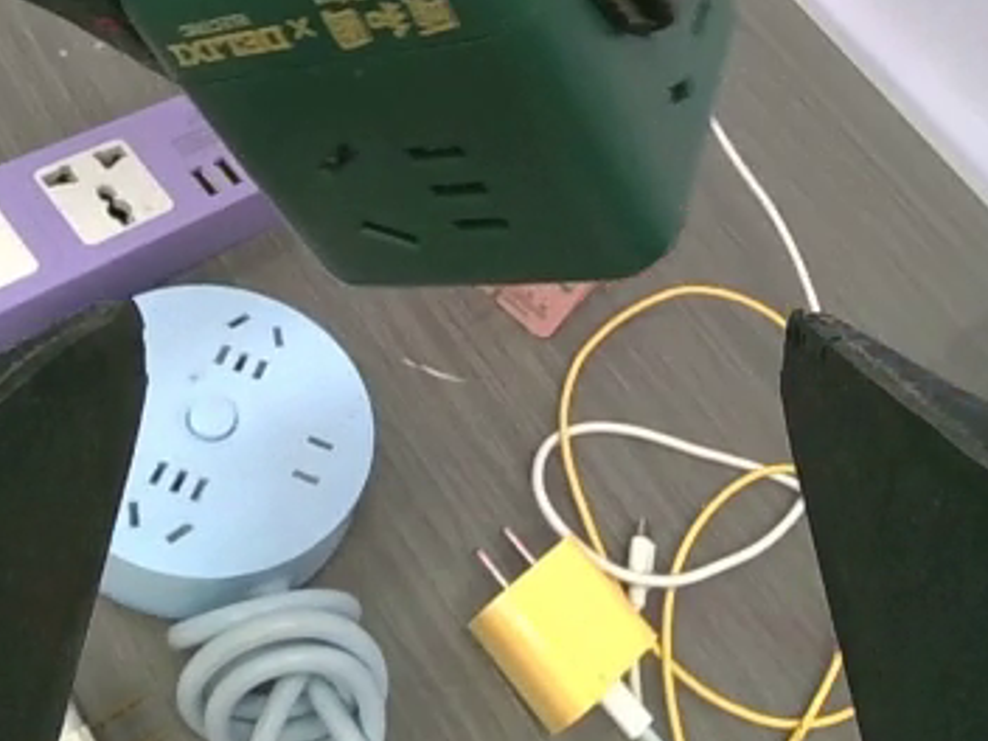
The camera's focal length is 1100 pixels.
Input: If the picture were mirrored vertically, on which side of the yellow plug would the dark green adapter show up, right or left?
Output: Left.
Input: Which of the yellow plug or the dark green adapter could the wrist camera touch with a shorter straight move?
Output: The dark green adapter.
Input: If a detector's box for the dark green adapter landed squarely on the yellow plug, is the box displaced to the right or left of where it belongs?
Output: Right.
